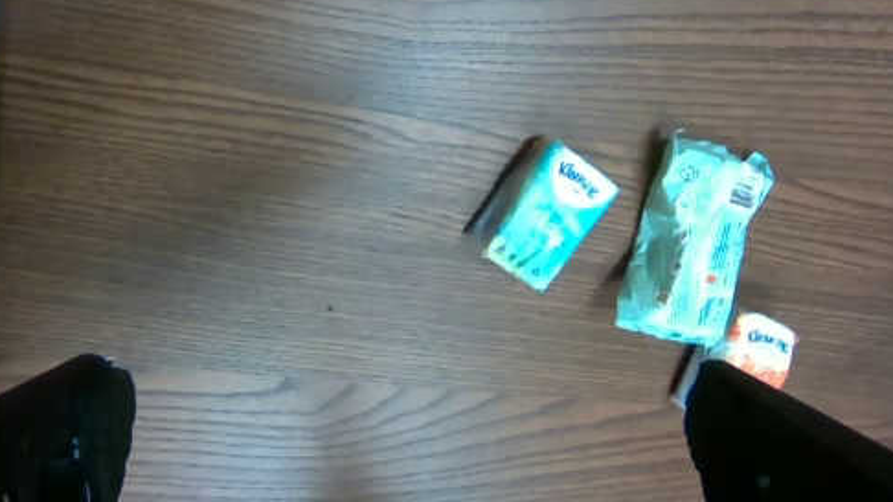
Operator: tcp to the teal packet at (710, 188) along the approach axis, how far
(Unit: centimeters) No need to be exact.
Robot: ~23 centimeters
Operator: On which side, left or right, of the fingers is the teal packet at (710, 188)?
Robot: right
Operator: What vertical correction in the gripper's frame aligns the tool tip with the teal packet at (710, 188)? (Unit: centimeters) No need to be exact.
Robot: down by 9 centimeters
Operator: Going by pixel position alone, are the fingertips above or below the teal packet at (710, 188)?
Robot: below
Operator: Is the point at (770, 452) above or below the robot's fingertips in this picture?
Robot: below
